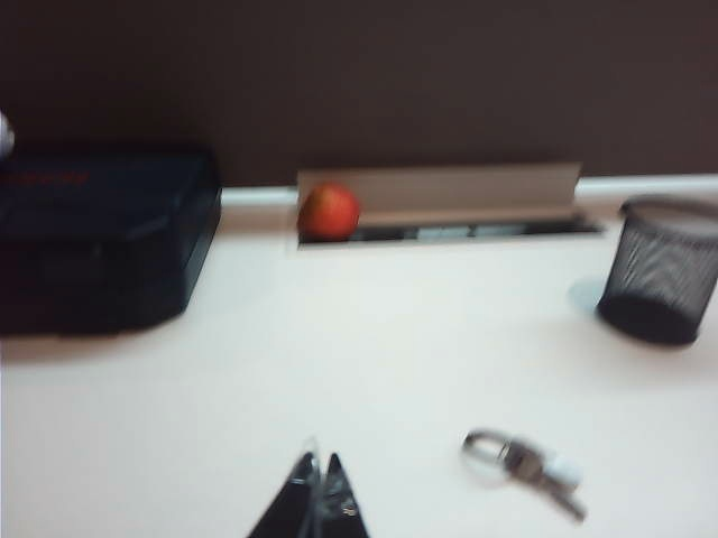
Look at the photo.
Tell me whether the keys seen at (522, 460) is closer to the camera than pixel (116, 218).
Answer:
Yes
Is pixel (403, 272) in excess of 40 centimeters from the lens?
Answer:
Yes
